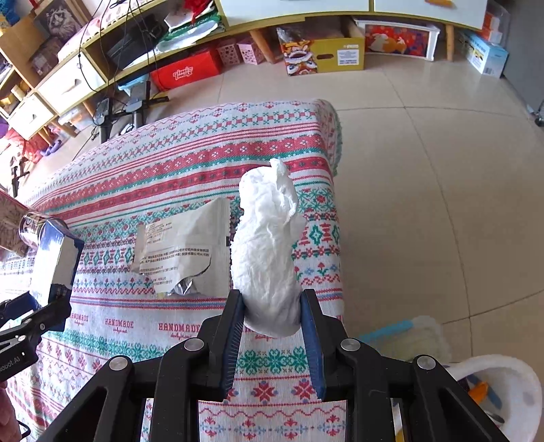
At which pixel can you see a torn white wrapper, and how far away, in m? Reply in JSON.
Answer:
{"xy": [180, 252], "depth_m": 0.183}

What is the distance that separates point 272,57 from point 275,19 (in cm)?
17.9

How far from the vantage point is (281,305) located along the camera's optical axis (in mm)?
96

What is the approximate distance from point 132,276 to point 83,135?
1.251 metres

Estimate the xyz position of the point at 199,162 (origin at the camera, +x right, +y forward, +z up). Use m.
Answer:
(-0.074, 0.241, 0.067)

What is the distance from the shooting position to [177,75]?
33.06 inches

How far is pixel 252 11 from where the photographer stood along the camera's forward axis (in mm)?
602

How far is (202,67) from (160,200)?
0.874 meters

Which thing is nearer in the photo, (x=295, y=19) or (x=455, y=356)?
(x=455, y=356)

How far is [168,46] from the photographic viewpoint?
2.160ft

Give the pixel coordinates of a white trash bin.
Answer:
(510,381)

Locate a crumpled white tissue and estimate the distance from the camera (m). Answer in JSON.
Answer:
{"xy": [267, 252], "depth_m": 0.103}

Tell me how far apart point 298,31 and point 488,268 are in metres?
0.944

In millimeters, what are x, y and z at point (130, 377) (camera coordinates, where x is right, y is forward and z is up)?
(-37, 50, -39)

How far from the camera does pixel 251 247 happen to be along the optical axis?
10.3 centimetres

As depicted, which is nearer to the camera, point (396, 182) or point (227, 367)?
point (227, 367)

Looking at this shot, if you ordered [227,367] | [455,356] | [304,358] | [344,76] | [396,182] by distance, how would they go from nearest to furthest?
[227,367] < [304,358] < [455,356] < [396,182] < [344,76]

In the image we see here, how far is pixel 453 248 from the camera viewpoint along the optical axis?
0.452 meters

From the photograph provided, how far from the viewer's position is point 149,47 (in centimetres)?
69.4

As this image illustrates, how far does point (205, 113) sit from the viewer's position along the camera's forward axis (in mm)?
275
